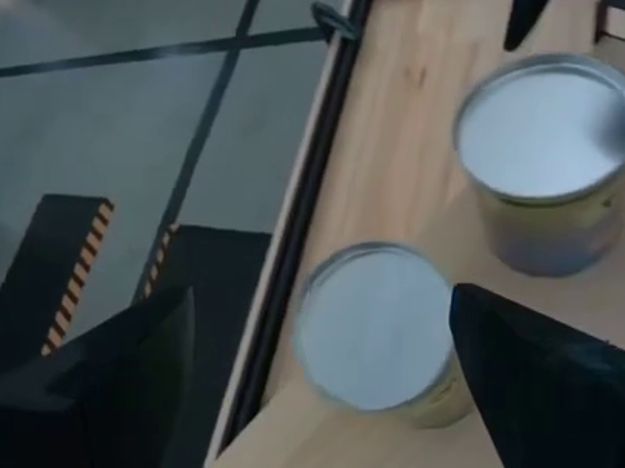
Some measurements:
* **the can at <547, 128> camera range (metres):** 0.20
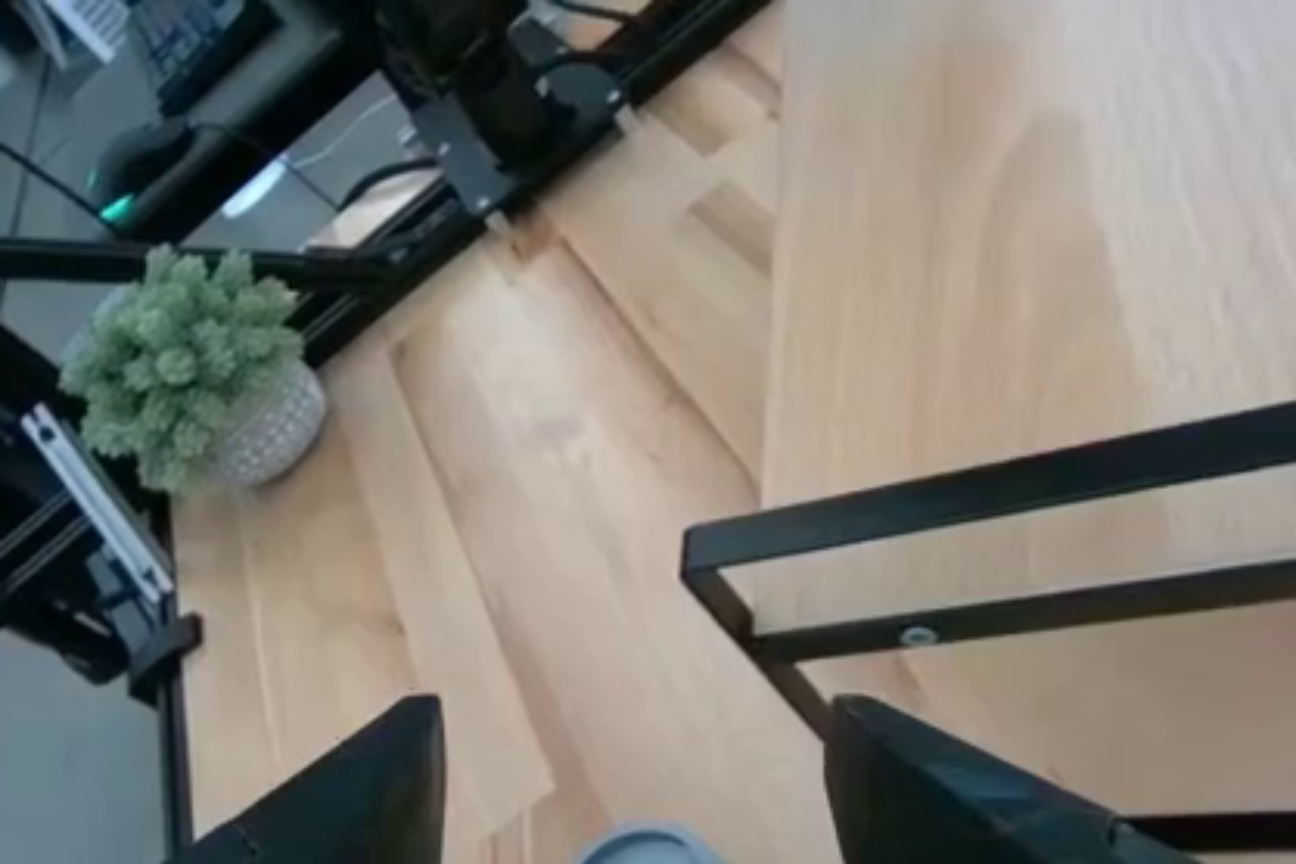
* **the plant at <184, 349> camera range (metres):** 0.57
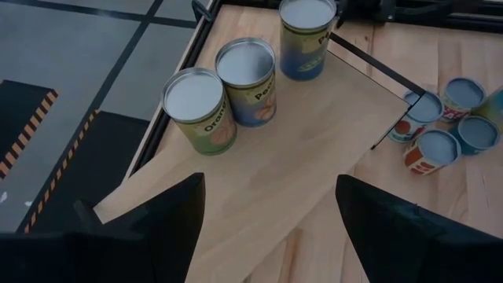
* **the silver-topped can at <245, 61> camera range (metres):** 0.28
